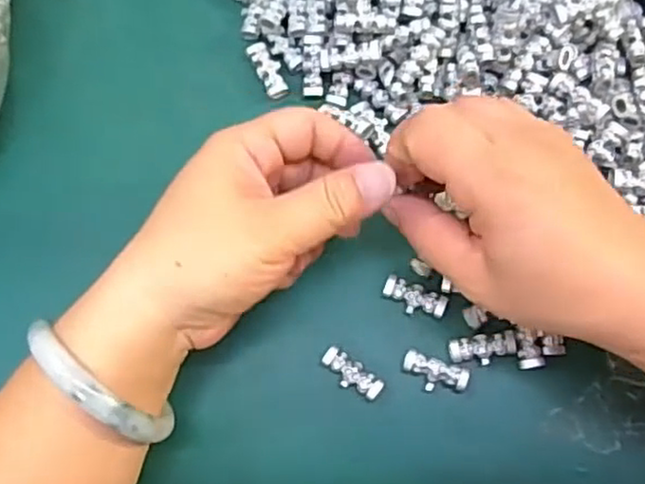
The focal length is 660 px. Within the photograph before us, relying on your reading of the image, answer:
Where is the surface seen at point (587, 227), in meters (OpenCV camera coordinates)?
(0.091, -0.005, 0.226)

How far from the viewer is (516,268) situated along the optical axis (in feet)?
0.770

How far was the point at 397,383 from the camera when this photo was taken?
11.92 inches

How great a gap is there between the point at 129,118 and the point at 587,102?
0.741ft

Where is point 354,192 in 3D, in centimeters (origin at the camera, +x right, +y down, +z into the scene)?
(1.2, -1.9, 24.9)

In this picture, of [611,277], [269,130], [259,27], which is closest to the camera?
[611,277]

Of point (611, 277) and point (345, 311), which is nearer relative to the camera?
point (611, 277)

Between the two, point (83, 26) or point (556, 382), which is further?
point (83, 26)

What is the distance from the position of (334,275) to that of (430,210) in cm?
6.4

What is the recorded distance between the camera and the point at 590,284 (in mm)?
231

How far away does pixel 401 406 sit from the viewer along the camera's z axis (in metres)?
0.301

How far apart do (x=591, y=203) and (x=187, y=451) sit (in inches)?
7.81

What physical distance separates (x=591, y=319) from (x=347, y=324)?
111mm

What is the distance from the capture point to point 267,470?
0.296m

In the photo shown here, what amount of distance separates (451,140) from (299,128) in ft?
0.223

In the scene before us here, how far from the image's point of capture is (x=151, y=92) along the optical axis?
1.123 ft

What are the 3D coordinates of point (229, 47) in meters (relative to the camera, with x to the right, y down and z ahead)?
(-0.049, -0.102, 0.345)

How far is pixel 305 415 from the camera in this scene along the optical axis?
0.986ft

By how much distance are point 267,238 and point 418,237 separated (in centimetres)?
6.5

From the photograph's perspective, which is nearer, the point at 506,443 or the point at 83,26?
the point at 506,443

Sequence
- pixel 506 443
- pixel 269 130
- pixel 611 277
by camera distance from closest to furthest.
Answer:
1. pixel 611 277
2. pixel 269 130
3. pixel 506 443

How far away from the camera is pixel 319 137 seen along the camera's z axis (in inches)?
10.93

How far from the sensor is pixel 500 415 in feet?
0.990
